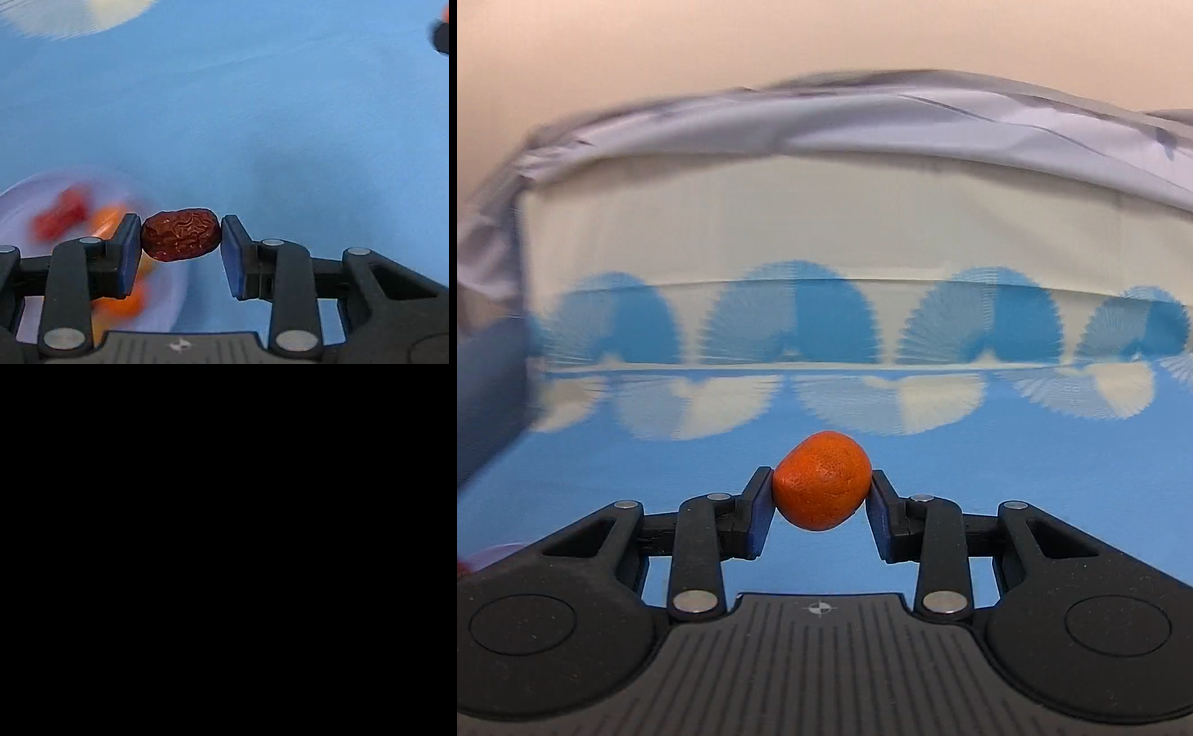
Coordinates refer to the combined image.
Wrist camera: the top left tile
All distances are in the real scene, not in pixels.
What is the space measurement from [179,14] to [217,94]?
0.15 m

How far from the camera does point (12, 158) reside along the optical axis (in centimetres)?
36.3

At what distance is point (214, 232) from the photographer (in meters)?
0.14

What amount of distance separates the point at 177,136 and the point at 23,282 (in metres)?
0.31

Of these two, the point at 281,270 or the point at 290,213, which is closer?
the point at 281,270

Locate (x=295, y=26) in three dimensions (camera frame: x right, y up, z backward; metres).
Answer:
(0.096, 0.201, -0.485)

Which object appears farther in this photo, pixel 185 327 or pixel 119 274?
pixel 185 327

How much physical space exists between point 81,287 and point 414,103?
0.45m

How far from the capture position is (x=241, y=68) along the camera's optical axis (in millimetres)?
442

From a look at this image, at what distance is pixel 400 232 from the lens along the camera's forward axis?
1.128 ft

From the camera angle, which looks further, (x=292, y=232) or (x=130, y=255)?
(x=292, y=232)

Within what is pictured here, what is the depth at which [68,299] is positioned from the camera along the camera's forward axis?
0.07 meters

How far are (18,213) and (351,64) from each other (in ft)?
1.33

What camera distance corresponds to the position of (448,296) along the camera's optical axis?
2.81 inches

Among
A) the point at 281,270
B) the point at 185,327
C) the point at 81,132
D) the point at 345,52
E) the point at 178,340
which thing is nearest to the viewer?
the point at 178,340

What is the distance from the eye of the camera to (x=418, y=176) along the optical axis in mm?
377

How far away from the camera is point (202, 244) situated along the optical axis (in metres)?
0.14

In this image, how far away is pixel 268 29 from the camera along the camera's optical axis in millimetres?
479

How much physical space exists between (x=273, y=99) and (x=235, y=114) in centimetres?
4.8

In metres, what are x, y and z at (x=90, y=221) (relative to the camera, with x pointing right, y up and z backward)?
(-0.112, -0.036, -0.318)

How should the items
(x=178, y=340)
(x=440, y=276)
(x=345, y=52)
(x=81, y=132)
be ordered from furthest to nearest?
(x=345, y=52) > (x=81, y=132) > (x=440, y=276) > (x=178, y=340)

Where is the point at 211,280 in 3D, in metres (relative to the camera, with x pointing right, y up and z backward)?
(-0.010, -0.080, -0.311)

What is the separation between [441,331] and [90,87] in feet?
1.40
